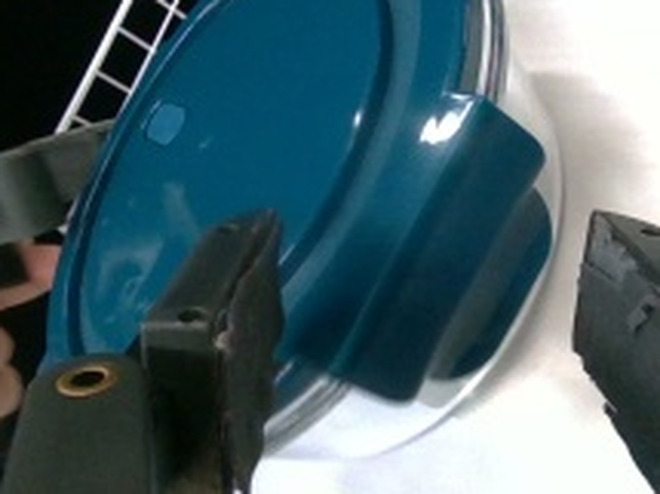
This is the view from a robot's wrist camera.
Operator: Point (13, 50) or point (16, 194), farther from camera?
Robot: point (13, 50)
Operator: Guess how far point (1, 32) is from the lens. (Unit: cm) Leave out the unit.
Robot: 105
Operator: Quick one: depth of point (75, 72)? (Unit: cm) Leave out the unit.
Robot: 112
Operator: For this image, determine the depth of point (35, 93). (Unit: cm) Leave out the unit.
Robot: 109
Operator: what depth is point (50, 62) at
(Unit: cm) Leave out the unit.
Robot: 109
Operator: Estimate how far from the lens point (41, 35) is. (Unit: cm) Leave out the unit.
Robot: 108
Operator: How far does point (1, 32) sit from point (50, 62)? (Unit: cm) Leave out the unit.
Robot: 8
